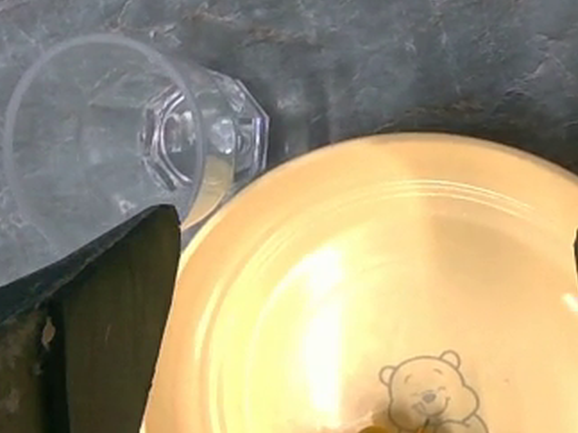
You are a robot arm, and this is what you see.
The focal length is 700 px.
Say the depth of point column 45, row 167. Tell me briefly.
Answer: The camera is separated from point column 45, row 167 by 25.0 cm.
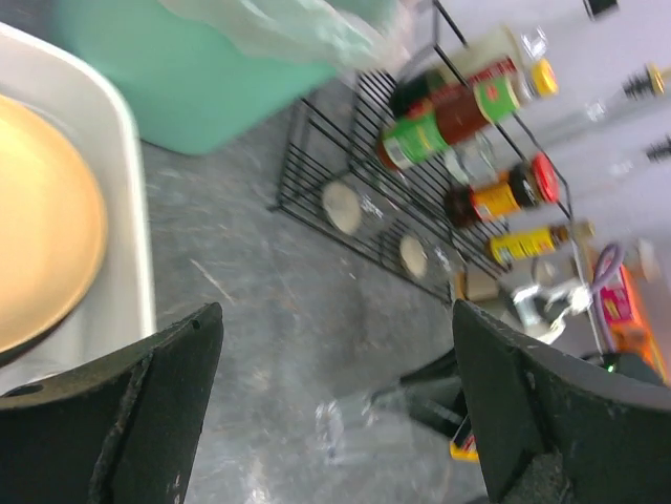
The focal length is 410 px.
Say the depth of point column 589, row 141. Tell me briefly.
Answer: The camera is separated from point column 589, row 141 by 58.6 cm.
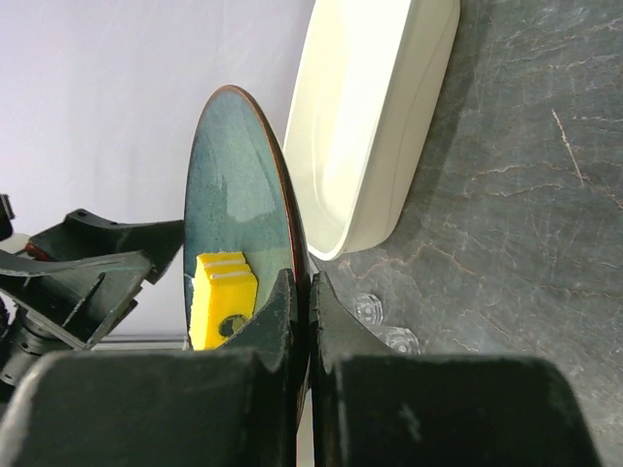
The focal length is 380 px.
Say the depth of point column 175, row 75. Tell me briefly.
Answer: The camera is separated from point column 175, row 75 by 57.7 cm.
